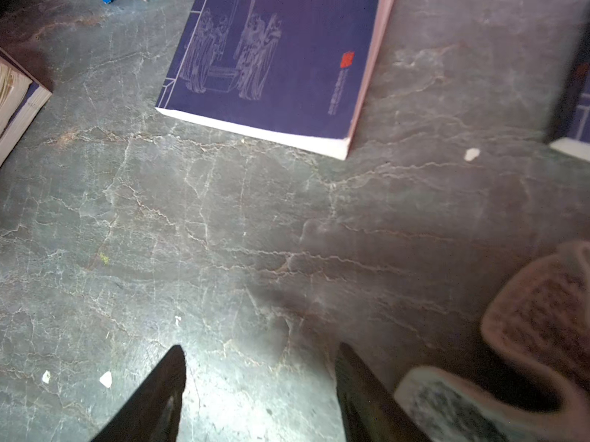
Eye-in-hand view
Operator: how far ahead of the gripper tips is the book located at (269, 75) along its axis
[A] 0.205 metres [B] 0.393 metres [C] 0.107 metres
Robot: C
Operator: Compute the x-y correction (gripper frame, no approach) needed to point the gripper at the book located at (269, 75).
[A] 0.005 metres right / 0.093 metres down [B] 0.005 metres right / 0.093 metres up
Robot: B
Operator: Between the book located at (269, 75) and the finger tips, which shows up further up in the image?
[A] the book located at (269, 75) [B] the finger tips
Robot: A
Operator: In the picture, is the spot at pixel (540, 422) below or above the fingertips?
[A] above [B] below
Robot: B
